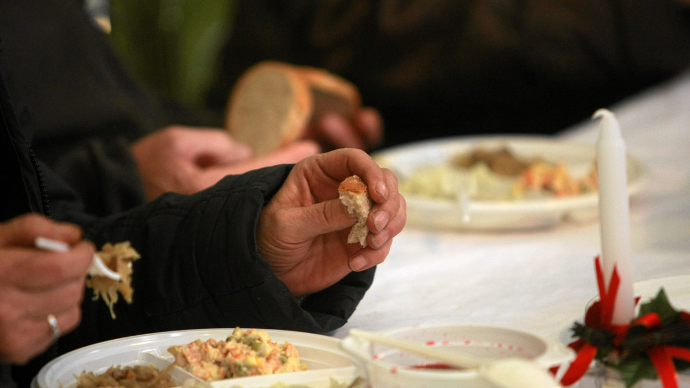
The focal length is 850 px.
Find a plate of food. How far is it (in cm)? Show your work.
Location: (499, 181)
Edge pixels: (375, 158), (646, 181)
Apparent size = √((646 − 375)² + (181 − 158)²) = 272 px
Real size ≈ 26.4 cm
Distance from the camera = focal length × real size / apparent size = 850 × 26.4 / 272 = 82.5 cm
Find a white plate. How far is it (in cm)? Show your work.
Location: (501, 209)
Edge pixels: (376, 161), (646, 182)
Apparent size = √((646 − 376)² + (182 − 161)²) = 271 px
Real size ≈ 24.2 cm
Distance from the camera = focal length × real size / apparent size = 850 × 24.2 / 271 = 75.9 cm
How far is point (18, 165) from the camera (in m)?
0.501
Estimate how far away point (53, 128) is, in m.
0.764
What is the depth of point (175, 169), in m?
0.753
